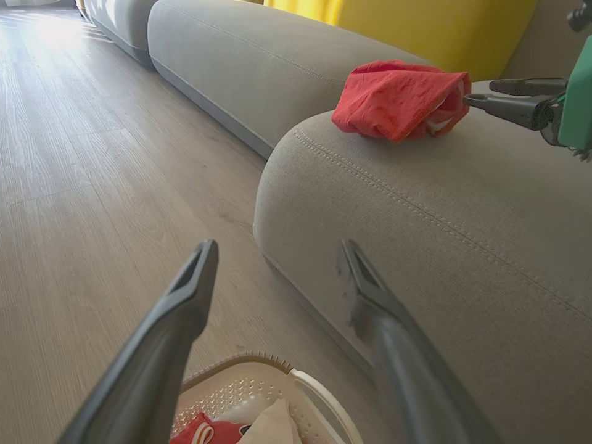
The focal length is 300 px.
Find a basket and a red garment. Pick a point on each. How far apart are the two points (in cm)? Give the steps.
Basket: pixel (248, 375), depth ≈ 37.9 cm
Red garment: pixel (401, 99), depth ≈ 35.0 cm
Offset in the image plane ≈ 38.6 cm
Depth offset = 37.9 − 35.0 = 2.9 cm
Straight-line distance = √(offset in the image plane² + depth offset²) = √(38.6² + 2.9²) = 38.7 cm
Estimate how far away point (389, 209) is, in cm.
34.8
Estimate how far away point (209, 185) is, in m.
0.874
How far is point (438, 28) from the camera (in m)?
0.958
